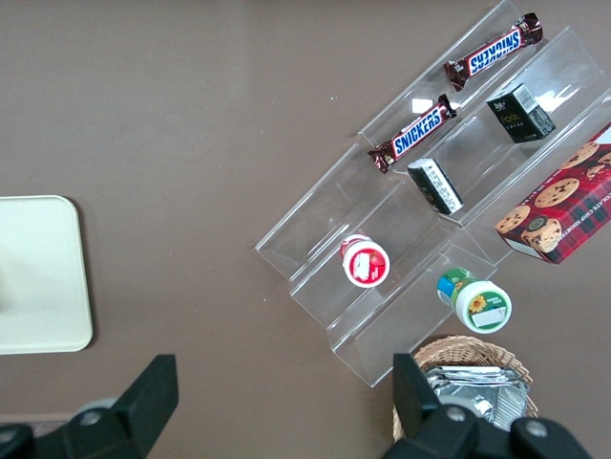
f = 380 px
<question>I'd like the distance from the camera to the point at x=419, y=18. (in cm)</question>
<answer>around 57.4 centimeters</answer>
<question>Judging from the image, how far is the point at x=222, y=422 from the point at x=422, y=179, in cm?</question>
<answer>around 52.4 centimeters</answer>
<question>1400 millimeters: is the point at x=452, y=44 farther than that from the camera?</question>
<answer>no</answer>
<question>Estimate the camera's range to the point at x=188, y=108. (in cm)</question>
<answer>around 58.1 centimeters</answer>
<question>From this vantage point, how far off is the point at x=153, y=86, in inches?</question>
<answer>around 22.7 inches</answer>
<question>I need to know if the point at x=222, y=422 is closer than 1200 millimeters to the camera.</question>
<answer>yes</answer>
